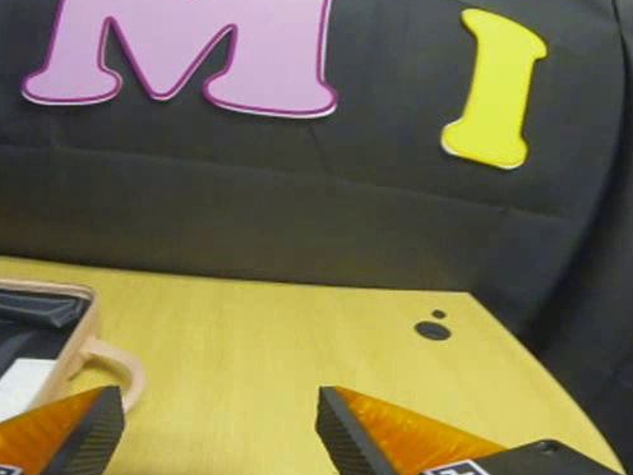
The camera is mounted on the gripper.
(1) Can you estimate how far pixel (337, 282) is from pixel (1, 120) in centimetres? Roughly is fine.
Solution: A straight line from pixel (1, 120) to pixel (337, 282) would be 57 cm long.
(2) Can you estimate how far pixel (303, 42) is from pixel (412, 97) in centimetres? Roughly is fine.
Solution: A straight line from pixel (412, 97) to pixel (303, 42) would be 17 cm long.
(3) Can you estimate how far pixel (457, 185) is from pixel (343, 8) in centimetres? Roughly is fine.
Solution: A straight line from pixel (343, 8) to pixel (457, 185) would be 34 cm long.
(4) Pixel (303, 42) is how far from the camera in centimetres? Roughly is fine.
Solution: Pixel (303, 42) sits 42 cm from the camera.
(5) If you measured from the camera, would pixel (412, 97) or pixel (343, 8) be closer?
Solution: Of pixel (412, 97) and pixel (343, 8), the one in front from the camera's view is pixel (343, 8).
